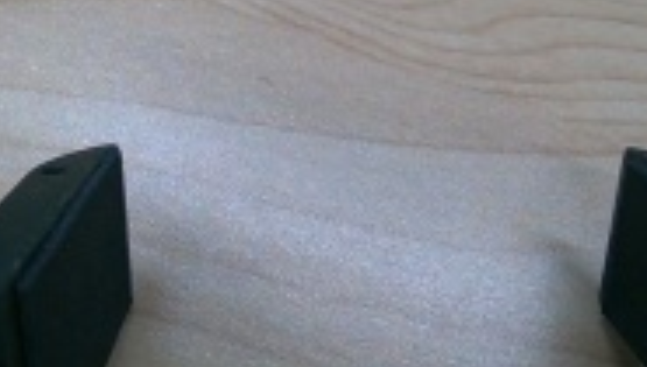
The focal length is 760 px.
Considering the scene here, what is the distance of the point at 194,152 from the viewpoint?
15.5 cm

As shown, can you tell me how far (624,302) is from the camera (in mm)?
113

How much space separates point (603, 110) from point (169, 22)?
0.312 feet

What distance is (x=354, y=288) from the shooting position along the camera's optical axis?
0.478 ft

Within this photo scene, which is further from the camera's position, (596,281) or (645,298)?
(596,281)

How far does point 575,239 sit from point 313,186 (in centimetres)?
5.3

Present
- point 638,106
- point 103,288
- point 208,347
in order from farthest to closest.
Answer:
1. point 638,106
2. point 208,347
3. point 103,288

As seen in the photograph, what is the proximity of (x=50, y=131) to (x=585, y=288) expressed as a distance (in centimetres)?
11.1

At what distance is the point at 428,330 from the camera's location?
0.143m

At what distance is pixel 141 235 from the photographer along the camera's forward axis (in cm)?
14.9

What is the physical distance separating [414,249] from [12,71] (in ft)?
0.305

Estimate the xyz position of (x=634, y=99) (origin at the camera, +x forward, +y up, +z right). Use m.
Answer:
(0.162, 0.018, 0.066)

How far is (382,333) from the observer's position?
142 millimetres

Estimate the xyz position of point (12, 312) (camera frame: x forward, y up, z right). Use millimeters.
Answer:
(71, -12, -29)

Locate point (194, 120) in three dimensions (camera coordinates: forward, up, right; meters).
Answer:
(0.158, 0.013, -0.027)

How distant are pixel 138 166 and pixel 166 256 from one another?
0.067 feet

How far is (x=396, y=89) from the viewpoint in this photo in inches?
6.36

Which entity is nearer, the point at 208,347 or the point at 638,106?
the point at 208,347

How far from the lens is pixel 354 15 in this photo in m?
0.168

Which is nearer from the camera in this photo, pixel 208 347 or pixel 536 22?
pixel 208 347

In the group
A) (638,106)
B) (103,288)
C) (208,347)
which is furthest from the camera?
(638,106)

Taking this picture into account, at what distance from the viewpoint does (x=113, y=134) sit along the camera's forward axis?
0.513ft

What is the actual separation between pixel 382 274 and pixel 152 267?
0.146ft
